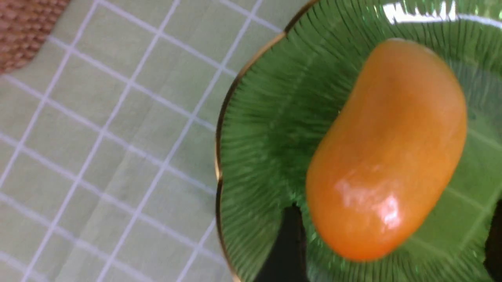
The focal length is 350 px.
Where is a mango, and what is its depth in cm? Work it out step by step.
Location: (388, 149)
Opposite edges: (335, 251), (441, 61)
Size in the image = √((441 − 335)² + (251 − 61)²) = 218 px
Real size ≈ 10.2 cm
Distance from the camera = focal length × real size ÷ size in the image = 350 × 10.2 ÷ 218 = 16.4 cm
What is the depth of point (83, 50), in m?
0.243
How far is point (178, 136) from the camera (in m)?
0.239
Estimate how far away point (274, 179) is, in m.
0.225
